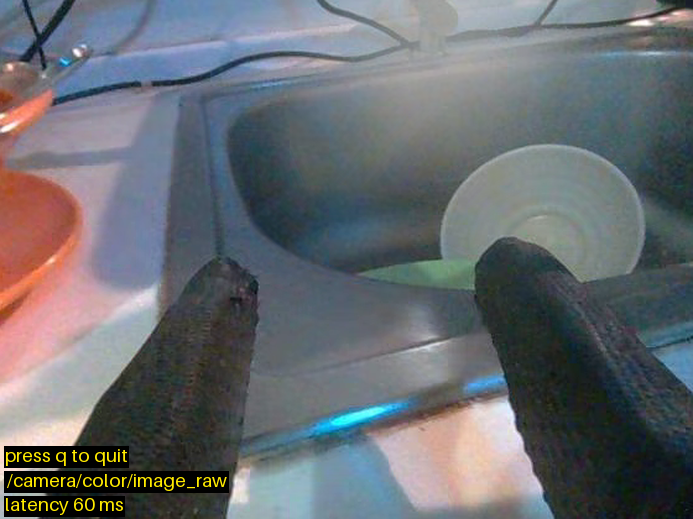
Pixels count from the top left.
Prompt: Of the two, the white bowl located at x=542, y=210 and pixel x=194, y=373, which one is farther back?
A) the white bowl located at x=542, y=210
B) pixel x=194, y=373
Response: A) the white bowl located at x=542, y=210

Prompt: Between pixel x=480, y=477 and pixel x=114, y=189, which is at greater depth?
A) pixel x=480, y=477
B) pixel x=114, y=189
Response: B) pixel x=114, y=189

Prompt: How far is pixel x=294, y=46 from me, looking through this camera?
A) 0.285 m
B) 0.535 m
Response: B) 0.535 m

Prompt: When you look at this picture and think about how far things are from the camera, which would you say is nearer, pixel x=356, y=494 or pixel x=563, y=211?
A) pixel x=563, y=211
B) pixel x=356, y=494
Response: B) pixel x=356, y=494

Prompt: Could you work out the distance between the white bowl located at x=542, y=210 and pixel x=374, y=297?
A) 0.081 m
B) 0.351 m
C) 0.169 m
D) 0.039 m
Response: B) 0.351 m

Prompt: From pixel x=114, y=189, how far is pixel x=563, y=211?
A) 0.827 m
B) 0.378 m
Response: B) 0.378 m

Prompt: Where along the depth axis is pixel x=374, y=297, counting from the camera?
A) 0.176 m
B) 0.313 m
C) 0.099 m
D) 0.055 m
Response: A) 0.176 m

